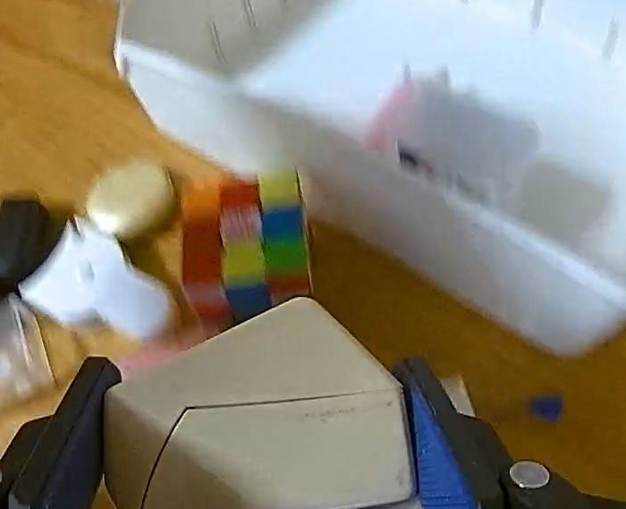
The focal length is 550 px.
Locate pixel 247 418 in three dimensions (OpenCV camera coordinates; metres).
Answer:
(-0.012, 0.030, 0.098)

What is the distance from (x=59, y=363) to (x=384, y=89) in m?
0.254

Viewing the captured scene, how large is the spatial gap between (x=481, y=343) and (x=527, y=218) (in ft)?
0.254

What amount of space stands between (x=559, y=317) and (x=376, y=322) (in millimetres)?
89

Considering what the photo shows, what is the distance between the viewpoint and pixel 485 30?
0.362m

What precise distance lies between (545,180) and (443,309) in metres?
0.104

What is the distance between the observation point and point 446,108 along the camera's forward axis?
0.213 metres

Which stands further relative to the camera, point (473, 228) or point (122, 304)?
point (122, 304)

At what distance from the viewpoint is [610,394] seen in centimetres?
23.4

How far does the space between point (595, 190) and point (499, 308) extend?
112 mm

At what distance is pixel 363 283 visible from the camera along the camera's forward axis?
276mm

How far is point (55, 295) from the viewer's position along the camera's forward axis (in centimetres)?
26.4

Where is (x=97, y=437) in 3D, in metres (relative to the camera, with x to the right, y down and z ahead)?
(-0.040, 0.036, 0.096)

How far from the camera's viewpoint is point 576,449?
0.733 ft

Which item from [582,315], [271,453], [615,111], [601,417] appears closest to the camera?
[271,453]

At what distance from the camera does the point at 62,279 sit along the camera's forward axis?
0.268 meters

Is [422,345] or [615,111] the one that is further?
[615,111]

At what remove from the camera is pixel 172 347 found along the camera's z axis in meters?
0.249

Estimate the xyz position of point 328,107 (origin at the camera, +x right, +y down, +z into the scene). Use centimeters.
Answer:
(1.1, -9.1, 33.6)

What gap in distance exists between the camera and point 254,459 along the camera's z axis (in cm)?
9.6

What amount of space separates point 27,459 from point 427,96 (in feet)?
0.639

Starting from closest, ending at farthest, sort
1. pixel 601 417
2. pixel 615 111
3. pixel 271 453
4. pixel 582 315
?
pixel 271 453 → pixel 582 315 → pixel 601 417 → pixel 615 111
